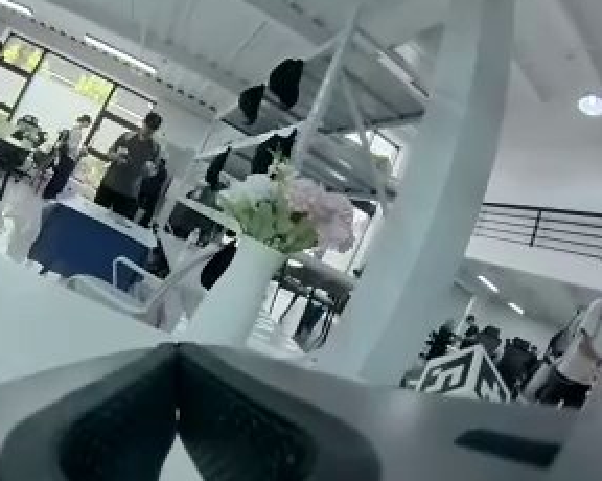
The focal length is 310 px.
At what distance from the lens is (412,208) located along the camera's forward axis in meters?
1.21

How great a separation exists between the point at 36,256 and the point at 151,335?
1.50m

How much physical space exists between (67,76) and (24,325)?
14.303 ft

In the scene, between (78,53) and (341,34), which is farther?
(78,53)

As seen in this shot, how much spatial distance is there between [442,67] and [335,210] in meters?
1.22

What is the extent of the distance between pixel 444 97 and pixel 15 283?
1.50 metres

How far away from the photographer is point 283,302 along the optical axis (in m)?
3.64

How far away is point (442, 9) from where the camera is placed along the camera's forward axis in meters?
1.65

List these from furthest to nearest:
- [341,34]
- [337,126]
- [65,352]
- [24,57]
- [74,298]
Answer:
[24,57]
[337,126]
[341,34]
[74,298]
[65,352]

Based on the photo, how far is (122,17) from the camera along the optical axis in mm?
2985

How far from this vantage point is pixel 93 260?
1.57 meters

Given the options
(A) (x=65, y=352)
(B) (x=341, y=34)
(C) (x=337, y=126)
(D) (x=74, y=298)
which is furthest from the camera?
(C) (x=337, y=126)

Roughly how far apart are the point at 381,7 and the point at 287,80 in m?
1.22

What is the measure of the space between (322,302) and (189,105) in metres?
3.23

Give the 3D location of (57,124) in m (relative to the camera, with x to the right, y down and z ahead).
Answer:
(-3.074, -1.493, 3.054)

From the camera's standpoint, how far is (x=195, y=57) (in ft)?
11.94

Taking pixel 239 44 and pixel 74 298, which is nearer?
pixel 74 298

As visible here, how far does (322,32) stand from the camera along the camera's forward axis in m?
2.52

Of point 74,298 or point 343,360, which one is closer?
point 74,298

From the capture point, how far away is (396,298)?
112.2 cm

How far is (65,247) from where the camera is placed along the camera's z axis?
4.819ft

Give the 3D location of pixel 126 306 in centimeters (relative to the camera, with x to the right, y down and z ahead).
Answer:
(-59.9, 25.8, 101.0)

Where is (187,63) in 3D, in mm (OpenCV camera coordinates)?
(-1379, -2368, 3606)
